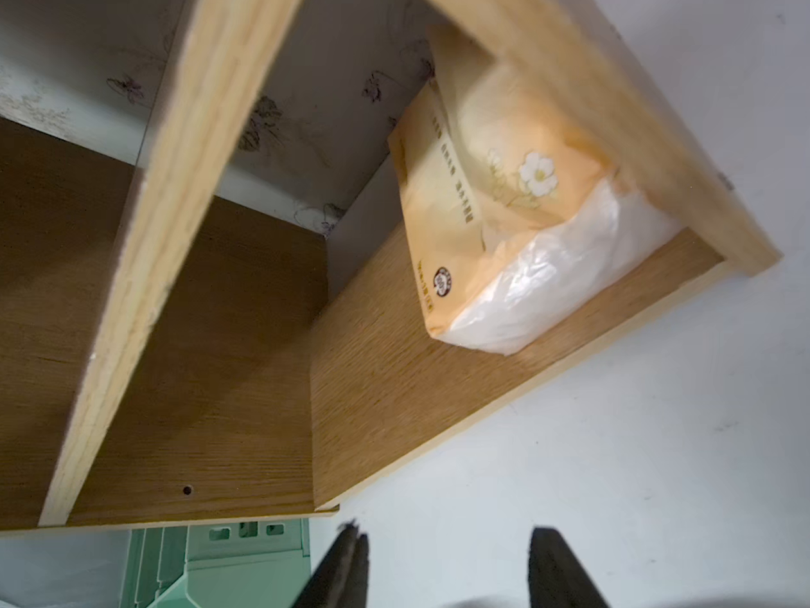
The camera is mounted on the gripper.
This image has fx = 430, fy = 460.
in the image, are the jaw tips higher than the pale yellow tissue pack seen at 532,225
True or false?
False.
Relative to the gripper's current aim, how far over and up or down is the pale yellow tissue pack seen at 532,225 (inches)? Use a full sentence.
Aiming the tool tip at the pale yellow tissue pack seen at 532,225 without moving forward requires 1.3in to the right and 1.7in up.
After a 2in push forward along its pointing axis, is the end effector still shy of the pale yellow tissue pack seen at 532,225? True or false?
True.
